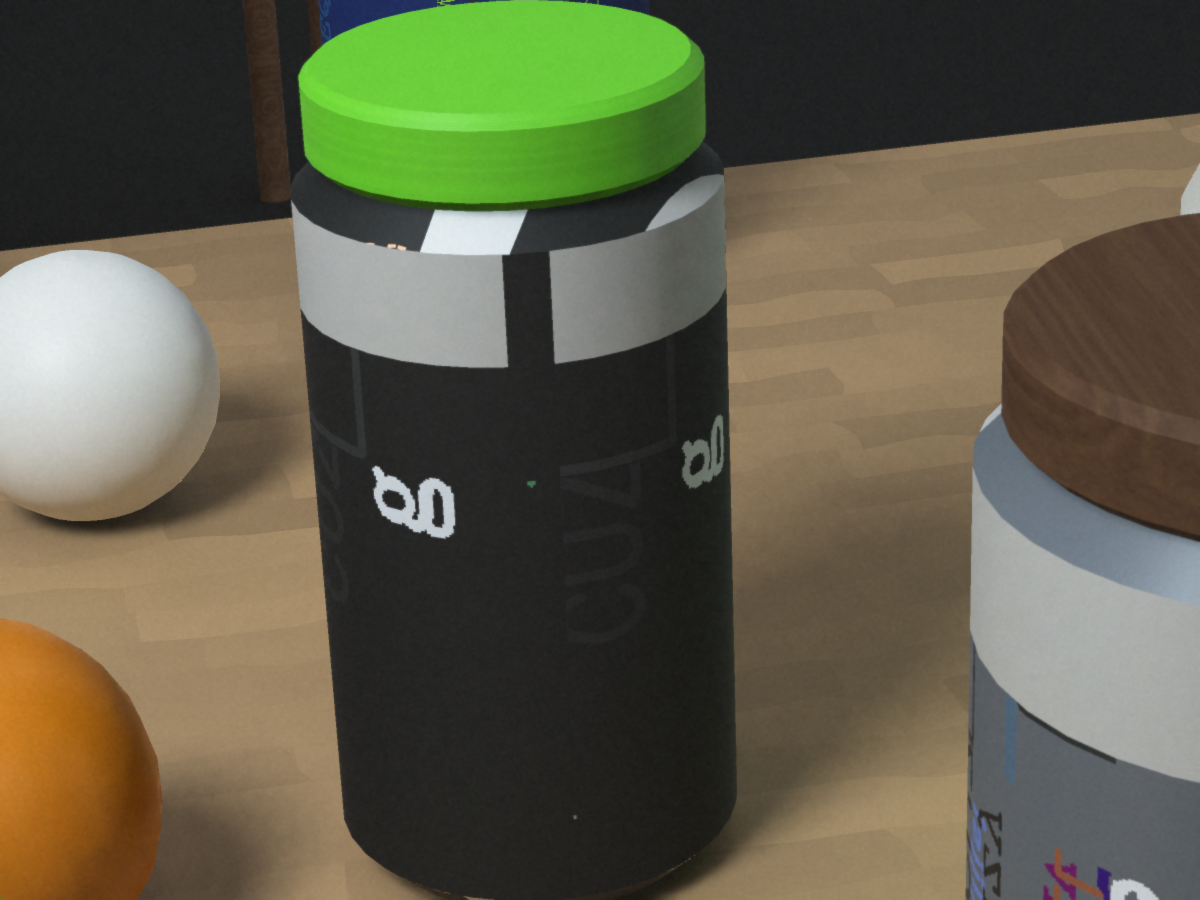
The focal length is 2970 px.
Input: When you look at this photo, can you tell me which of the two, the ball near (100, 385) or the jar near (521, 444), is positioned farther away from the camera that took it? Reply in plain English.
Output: Measured from the camera, the farther of the ball near (100, 385) and the jar near (521, 444) is the ball.
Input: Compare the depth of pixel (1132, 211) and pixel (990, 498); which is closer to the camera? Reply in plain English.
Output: Between pixel (1132, 211) and pixel (990, 498), the one more in the foreground is pixel (990, 498).
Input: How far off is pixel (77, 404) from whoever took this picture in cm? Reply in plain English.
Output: The estimated depth of pixel (77, 404) from the camera is 59.5cm.
